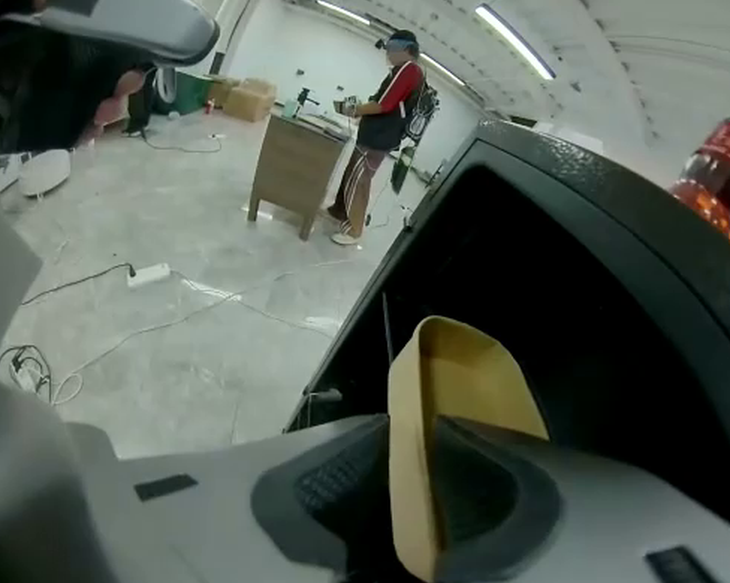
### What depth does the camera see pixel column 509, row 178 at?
roughly 10 cm

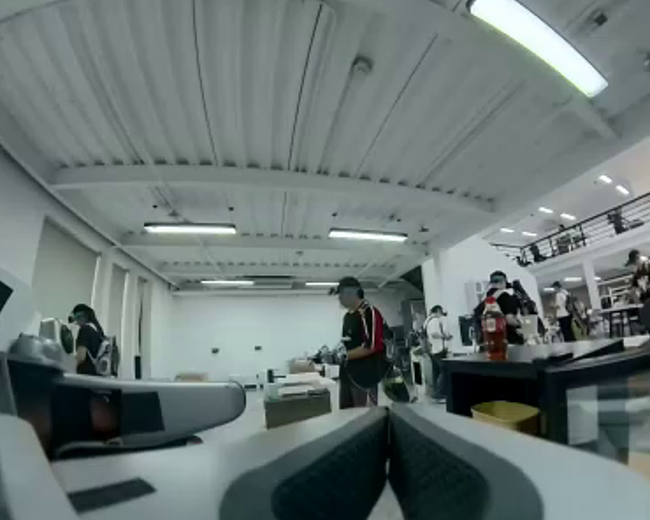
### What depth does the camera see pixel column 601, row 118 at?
roughly 138 cm

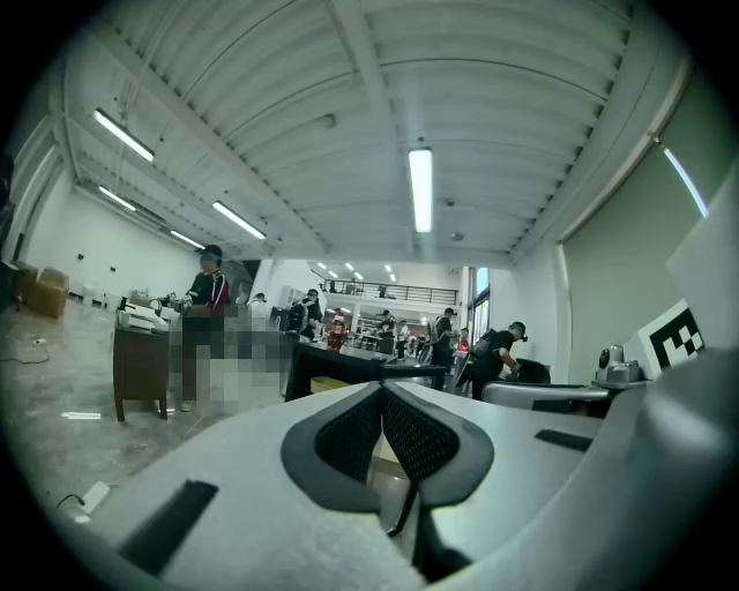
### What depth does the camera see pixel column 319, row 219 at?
roughly 287 cm

